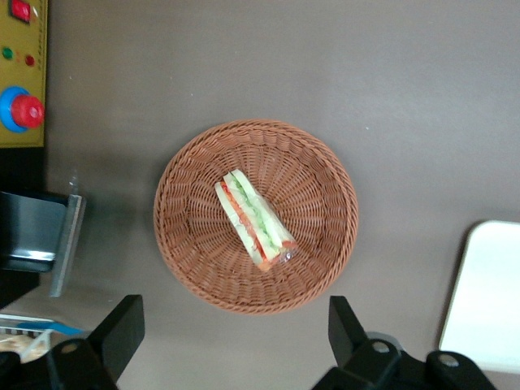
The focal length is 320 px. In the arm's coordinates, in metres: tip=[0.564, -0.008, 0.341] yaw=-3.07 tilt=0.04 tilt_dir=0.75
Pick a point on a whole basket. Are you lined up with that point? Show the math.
Whole basket: at (289, 166)
Where the gripper would land: (258, 199)
Error right in the image ≈ 0.045 m
Error up in the image ≈ 0.039 m
Image right, in the arm's axes = (cos(yaw), sin(yaw)) = (cos(-3.07), sin(-3.07)) = (-0.997, -0.072)
Image up, in the arm's axes = (-sin(yaw), cos(yaw)) = (0.072, -0.997)
Move = error right × image right + error up × image up = 0.045 × (-0.997, -0.072) + 0.039 × (0.072, -0.997) = (-0.042, -0.042) m
New position = tip + move = (0.564, -0.008) + (-0.042, -0.042) = (0.522, -0.050) m
Length of the move = √((-0.042)² + (-0.042)²) = 0.059 m
Lined up (within 0.02 m)? 0.059 ≥ 0.02, so no
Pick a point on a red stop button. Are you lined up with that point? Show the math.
Red stop button: at (26, 107)
Where the gripper would land: (258, 199)
Error right in the image ≈ -0.293 m
Error up in the image ≈ 0.124 m
Image right, in the arm's axes = (cos(yaw), sin(yaw)) = (cos(-3.07), sin(-3.07)) = (-0.997, -0.072)
Image up, in the arm's axes = (-sin(yaw), cos(yaw)) = (0.072, -0.997)
Move = error right × image right + error up × image up = -0.293 × (-0.997, -0.072) + 0.124 × (0.072, -0.997) = (0.301, -0.103) m
New position = tip + move = (0.564, -0.008) + (0.301, -0.103) = (0.865, -0.111) m
Length of the move = √(0.301² + (-0.103)²) = 0.318 m
Lined up (within 0.02 m)? 0.318 ≥ 0.02, so no
